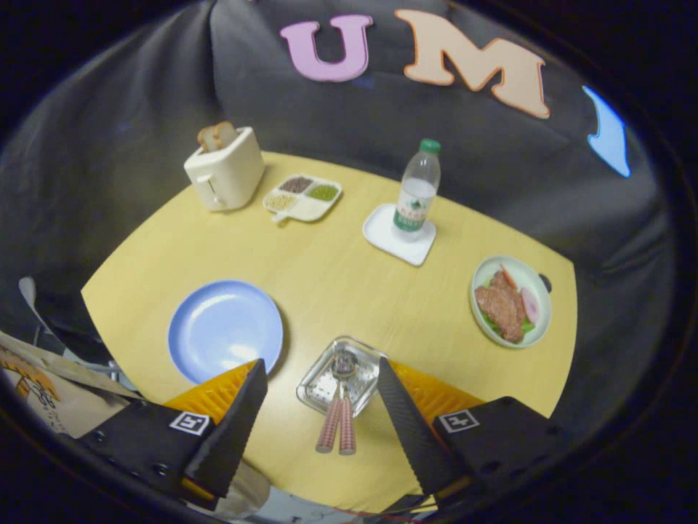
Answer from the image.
The camera depth at the point at 415,122 is 467 millimetres.
The depth of the point at 300,203 is 519 millimetres.
Between the point at 257,110 and the point at 423,111, the object deeper in the scene is the point at 257,110.
The real-world distance between the point at 227,132 and the point at 363,331 is approximately 590 millimetres.
The estimated distance from the point at 300,203 to the point at 257,110 is 511 millimetres.
The camera is separated from the point at 227,132 by 443 millimetres.
The actual distance between the point at 483,252 and the point at 423,111 is close to 393 millimetres.
Relative to the camera, the point at 483,252 sits at a depth of 457 millimetres.
